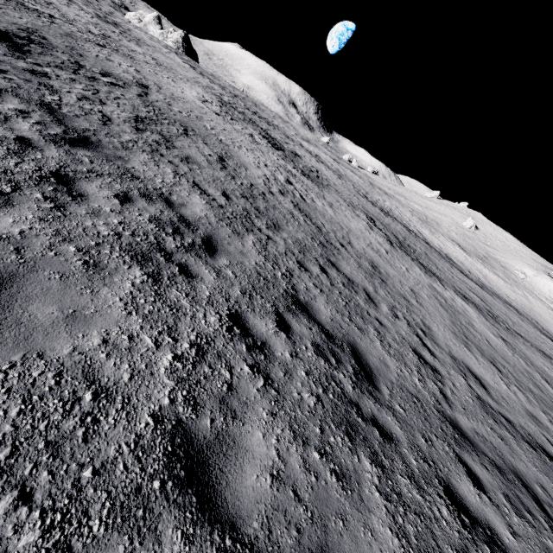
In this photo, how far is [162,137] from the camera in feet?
34.6

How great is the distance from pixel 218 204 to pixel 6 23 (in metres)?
12.4

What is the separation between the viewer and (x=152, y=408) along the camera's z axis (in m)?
2.67

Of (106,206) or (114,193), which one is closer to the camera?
(106,206)

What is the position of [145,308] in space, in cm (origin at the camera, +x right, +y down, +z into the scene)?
(-172, 42, 364)

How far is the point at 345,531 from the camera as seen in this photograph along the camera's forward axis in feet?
9.00

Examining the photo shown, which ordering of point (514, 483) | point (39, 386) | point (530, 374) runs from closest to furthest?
1. point (39, 386)
2. point (514, 483)
3. point (530, 374)

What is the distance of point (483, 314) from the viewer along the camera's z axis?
18266 millimetres

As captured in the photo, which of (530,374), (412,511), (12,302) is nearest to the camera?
(12,302)

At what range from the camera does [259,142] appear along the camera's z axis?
79.0 feet

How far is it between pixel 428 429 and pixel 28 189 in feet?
25.8

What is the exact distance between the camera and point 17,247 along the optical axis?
3.29m

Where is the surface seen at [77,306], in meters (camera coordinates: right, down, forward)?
(-2.24, 0.34, 3.11)

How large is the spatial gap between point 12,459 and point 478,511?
5.73 metres

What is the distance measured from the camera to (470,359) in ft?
32.6

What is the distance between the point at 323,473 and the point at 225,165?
39.7 feet

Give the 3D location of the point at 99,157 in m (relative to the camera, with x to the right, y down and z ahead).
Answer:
(-4.18, -2.81, 6.55)

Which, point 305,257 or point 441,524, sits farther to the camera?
point 305,257

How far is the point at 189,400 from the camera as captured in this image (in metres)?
2.95

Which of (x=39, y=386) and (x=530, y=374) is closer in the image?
(x=39, y=386)

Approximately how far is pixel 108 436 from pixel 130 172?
640 cm

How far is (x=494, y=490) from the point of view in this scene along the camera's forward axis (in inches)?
187

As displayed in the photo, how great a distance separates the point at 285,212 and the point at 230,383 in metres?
9.25
